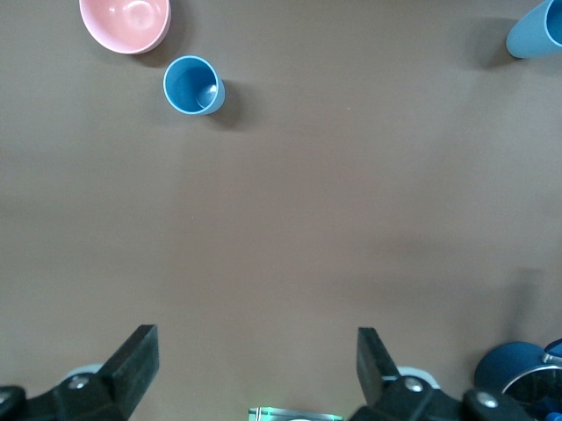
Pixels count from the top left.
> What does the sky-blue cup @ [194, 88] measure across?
0.084 m.
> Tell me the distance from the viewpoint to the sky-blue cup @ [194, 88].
0.566 m.
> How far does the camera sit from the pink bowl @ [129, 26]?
0.551 m.
